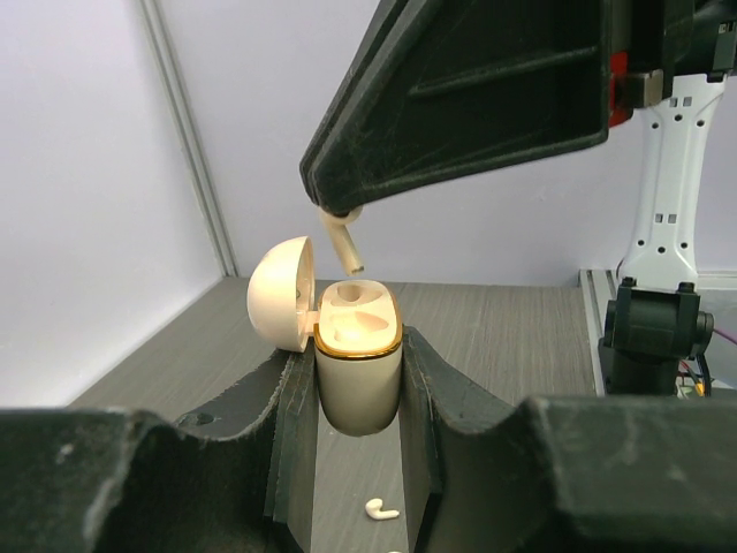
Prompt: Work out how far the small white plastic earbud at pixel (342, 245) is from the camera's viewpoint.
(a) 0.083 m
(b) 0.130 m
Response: (b) 0.130 m

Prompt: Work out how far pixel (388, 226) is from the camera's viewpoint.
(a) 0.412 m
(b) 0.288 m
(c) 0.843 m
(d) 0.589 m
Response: (c) 0.843 m

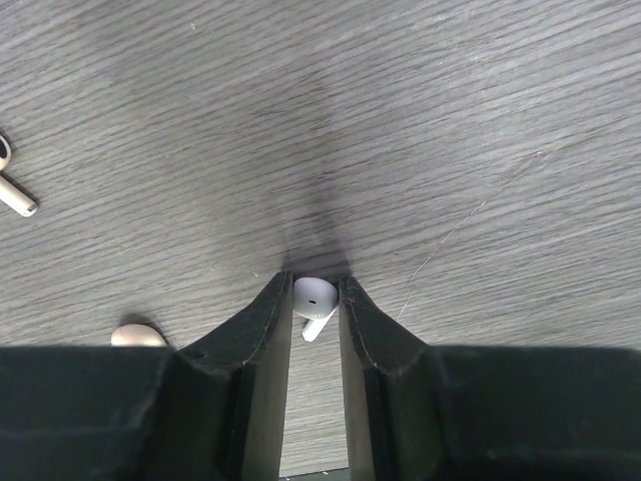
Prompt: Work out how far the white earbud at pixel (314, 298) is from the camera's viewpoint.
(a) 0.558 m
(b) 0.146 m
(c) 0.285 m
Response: (b) 0.146 m

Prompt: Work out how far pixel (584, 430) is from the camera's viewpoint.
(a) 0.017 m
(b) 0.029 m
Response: (b) 0.029 m

